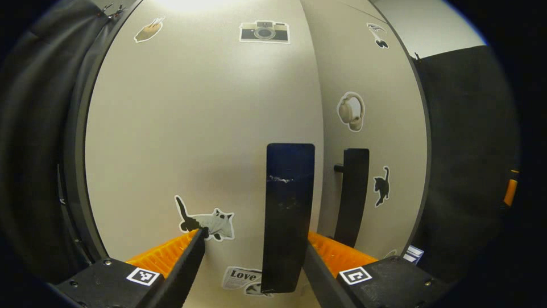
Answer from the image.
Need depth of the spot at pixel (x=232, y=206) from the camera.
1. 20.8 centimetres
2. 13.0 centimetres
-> 2
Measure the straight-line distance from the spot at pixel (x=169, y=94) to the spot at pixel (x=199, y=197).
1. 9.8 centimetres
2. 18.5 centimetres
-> 1
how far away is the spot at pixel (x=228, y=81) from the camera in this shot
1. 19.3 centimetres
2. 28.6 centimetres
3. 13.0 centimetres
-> 3
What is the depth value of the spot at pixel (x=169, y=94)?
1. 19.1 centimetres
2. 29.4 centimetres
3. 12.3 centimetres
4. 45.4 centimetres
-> 3
